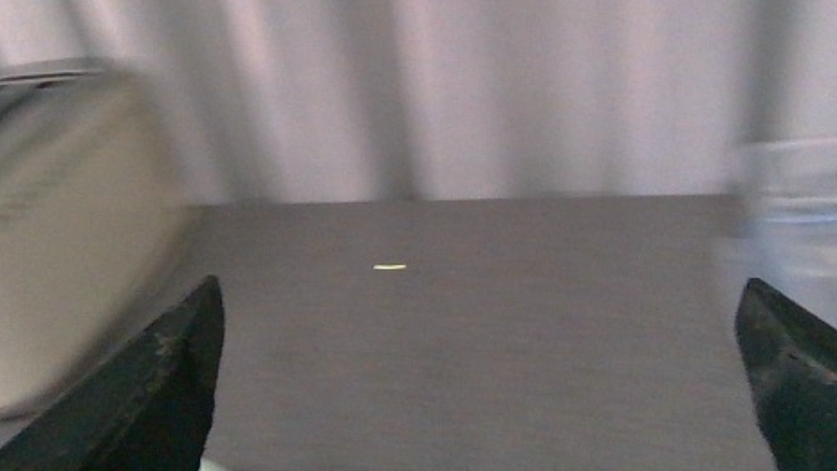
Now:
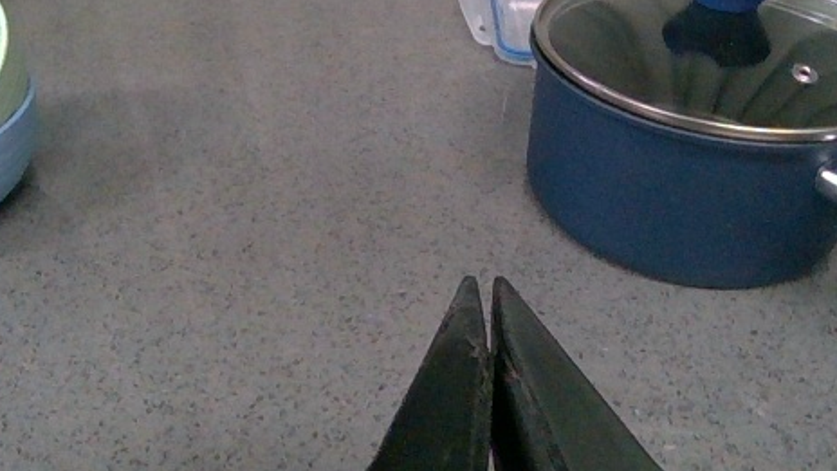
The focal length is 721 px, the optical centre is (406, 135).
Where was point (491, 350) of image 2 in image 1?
on the gripper
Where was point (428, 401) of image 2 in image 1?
on the gripper
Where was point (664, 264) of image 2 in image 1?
out of view
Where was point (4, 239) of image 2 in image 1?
out of view
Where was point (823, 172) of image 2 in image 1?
out of view
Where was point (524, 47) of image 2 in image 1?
hidden
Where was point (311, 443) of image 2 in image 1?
out of view
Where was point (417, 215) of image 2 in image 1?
out of view
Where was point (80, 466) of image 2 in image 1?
out of view
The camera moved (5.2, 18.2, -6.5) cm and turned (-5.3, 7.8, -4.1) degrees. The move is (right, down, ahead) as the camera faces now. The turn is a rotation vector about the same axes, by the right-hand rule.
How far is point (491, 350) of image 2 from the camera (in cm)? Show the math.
Same point in image 1: it moves with the camera, so can't triangulate
Depth by eye ≈ 8.3 cm
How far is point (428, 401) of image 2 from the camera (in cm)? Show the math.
Same point in image 1: it moves with the camera, so can't triangulate
Depth by eye ≈ 7.4 cm
